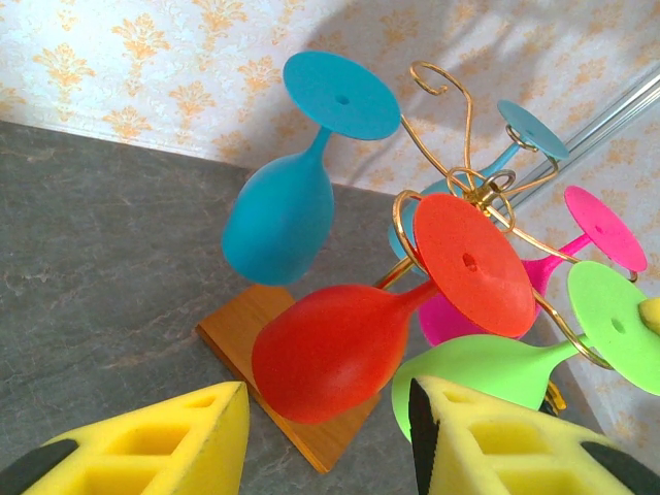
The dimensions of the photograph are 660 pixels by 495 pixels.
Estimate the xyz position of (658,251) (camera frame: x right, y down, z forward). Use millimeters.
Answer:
(568, 5, 685)

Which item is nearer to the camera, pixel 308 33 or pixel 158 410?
pixel 158 410

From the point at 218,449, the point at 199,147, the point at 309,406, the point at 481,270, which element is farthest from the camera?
the point at 199,147

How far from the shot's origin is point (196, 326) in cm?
45.1

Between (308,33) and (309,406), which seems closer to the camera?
(309,406)

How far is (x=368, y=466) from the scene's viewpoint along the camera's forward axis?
472 millimetres

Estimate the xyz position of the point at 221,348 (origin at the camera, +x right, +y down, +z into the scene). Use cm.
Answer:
(-11.4, 10.9, 44.5)

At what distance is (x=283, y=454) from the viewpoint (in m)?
0.434

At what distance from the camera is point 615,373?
28.47 inches

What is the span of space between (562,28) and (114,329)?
0.703 m

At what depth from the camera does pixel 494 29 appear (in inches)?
21.64

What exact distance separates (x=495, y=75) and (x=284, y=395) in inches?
23.06

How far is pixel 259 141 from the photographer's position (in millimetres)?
621

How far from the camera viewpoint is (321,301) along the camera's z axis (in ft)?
0.819

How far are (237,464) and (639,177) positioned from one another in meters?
0.872

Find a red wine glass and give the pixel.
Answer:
(330,356)

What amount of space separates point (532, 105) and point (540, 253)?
0.320 meters

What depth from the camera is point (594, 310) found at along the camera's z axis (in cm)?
20.4
